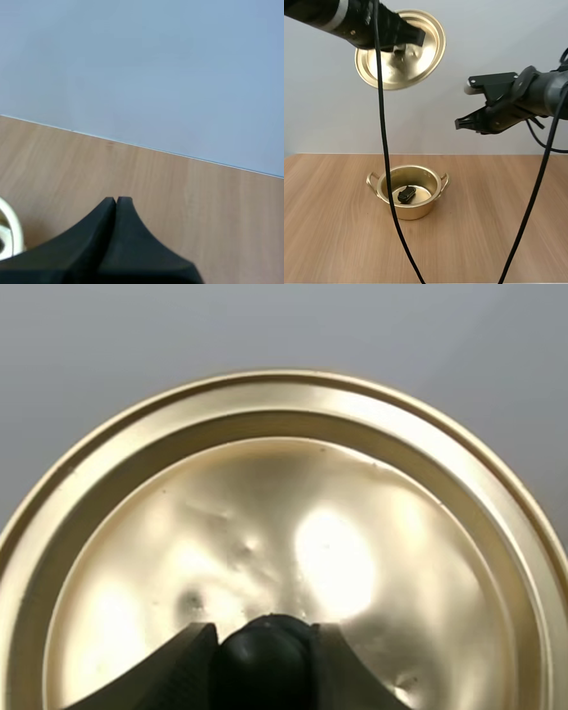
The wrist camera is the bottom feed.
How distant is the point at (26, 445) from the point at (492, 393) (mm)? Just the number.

380

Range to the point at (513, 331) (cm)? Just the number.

42.7

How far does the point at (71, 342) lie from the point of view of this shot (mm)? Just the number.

297

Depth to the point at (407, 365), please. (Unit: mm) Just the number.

399

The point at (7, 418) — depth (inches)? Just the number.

11.9

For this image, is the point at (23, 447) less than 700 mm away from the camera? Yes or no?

Yes

